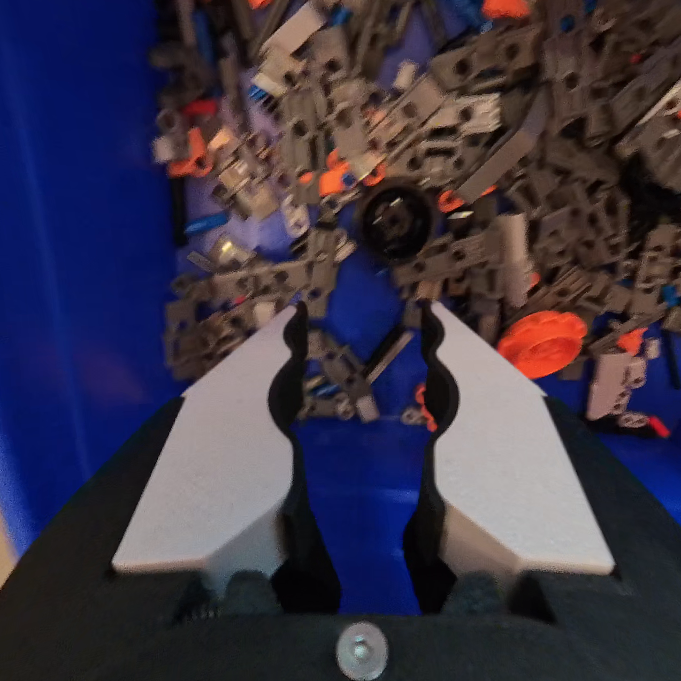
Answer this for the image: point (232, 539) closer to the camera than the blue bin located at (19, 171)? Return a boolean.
true
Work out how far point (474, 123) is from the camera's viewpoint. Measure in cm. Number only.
15.2
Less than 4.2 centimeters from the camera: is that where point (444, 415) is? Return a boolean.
false
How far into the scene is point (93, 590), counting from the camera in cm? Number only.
6.0
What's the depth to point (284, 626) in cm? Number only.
5.1
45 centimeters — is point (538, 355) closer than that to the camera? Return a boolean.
true
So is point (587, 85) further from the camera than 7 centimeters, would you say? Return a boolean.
true
